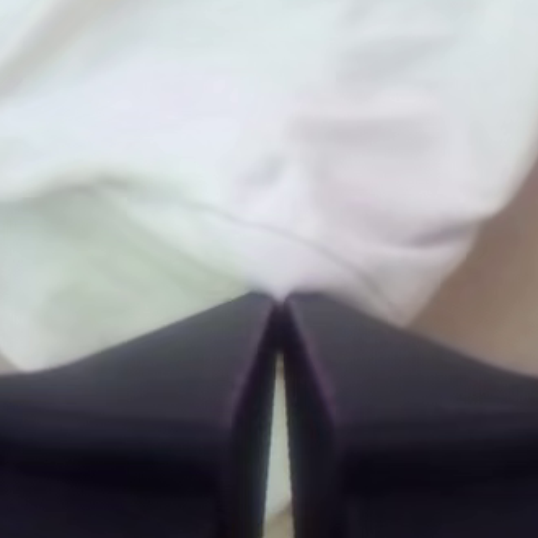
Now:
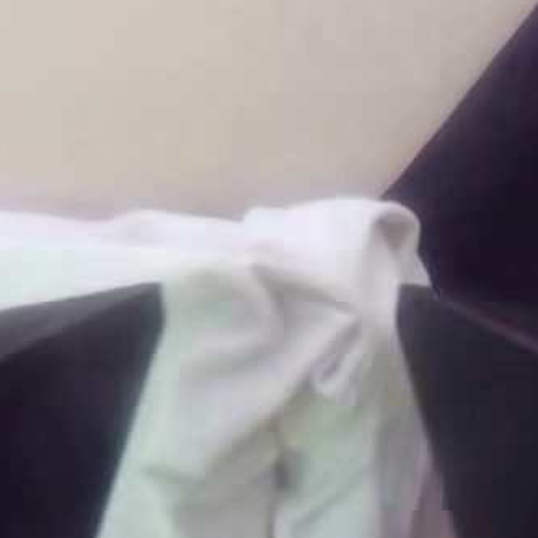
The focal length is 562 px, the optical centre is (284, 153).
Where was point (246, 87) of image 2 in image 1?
out of view
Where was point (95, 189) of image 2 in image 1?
out of view
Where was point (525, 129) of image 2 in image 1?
out of view
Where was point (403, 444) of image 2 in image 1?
out of view
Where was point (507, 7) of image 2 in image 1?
out of view
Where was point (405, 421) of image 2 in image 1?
out of view
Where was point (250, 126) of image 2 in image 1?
out of view
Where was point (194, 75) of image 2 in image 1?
out of view
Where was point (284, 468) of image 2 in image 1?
out of view
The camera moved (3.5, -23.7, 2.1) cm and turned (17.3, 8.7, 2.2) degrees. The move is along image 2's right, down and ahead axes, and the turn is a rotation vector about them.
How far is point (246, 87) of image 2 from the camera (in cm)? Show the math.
Match in image 1: out of view, so can't triangulate
Estimated depth: about 20.5 cm
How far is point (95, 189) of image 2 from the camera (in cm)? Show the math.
Match in image 1: out of view, so can't triangulate
Estimated depth: about 21.1 cm
